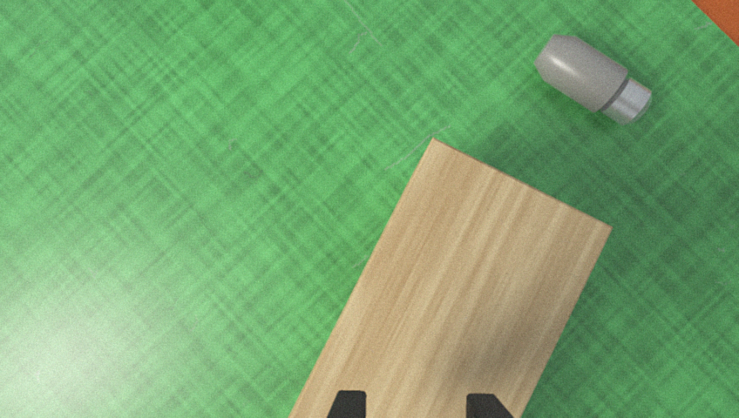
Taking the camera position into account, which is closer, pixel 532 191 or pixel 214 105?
pixel 532 191

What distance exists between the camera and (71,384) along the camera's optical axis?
0.650 ft

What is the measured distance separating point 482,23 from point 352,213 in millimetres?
93

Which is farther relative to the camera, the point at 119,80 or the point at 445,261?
the point at 119,80

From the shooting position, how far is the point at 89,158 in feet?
0.667

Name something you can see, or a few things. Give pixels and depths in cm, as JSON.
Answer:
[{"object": "plug", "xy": [592, 79], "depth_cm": 18.4}, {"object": "block", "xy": [457, 294], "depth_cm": 12.8}]

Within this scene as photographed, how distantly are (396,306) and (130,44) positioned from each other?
0.522ft

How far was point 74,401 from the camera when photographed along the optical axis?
198mm

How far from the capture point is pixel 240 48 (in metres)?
0.205

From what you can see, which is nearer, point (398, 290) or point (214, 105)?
point (398, 290)

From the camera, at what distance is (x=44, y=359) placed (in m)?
0.199

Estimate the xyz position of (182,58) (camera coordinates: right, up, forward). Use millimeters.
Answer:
(-76, 61, 205)

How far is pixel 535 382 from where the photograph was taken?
0.414 feet

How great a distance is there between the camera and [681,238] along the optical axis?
0.652ft

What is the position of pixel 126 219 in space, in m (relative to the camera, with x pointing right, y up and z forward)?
(-0.097, -0.004, 0.202)

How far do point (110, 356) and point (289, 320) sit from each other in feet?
0.236

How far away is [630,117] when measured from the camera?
18.7cm

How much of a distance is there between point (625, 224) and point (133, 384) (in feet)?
0.665
